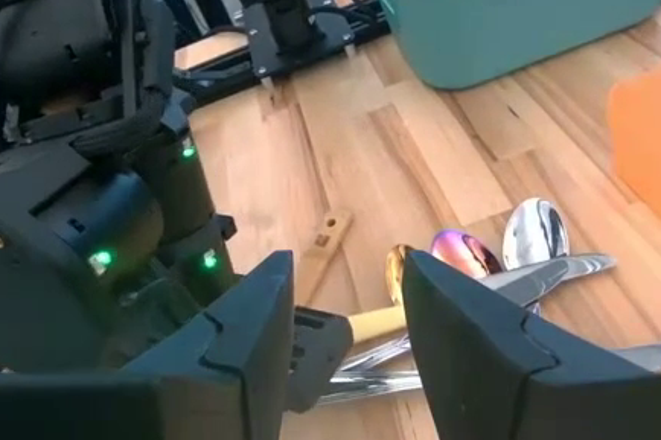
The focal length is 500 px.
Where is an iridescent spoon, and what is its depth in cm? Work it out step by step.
Location: (463, 251)
Endpoints: (435, 235), (497, 271)
Apparent size = sqrt((497 - 435)^2 + (271 - 235)^2) = 72 px
Physical size ≈ 4.8 cm
Depth = focal length * physical size / apparent size = 500 * 4.8 / 72 = 33.3 cm
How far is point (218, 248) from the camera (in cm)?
27.1
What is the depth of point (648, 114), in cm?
35.1
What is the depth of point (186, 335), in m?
0.07
